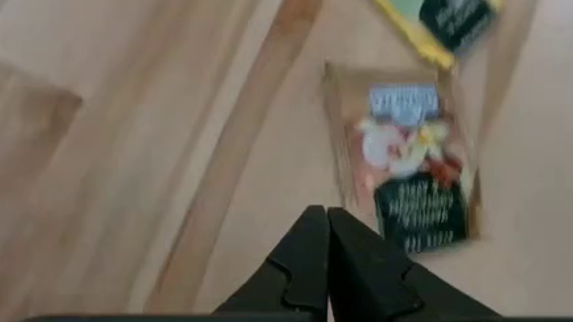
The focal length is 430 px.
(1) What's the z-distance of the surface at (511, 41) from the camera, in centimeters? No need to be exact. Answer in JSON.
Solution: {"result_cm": 21}
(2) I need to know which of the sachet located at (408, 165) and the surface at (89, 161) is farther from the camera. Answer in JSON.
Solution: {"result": "sachet located at (408, 165)"}
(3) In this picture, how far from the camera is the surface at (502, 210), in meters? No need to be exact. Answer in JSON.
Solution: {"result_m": 0.18}
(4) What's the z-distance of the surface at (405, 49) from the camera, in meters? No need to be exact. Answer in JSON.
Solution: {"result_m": 0.18}
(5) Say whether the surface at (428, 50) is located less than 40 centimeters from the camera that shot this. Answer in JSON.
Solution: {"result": true}
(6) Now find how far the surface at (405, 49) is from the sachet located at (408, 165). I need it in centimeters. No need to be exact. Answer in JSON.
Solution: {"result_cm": 5}
